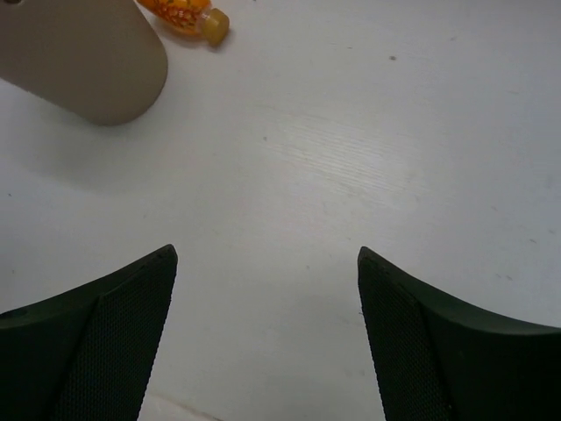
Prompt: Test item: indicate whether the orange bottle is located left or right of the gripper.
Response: left

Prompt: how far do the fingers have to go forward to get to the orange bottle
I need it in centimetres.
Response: 39.5

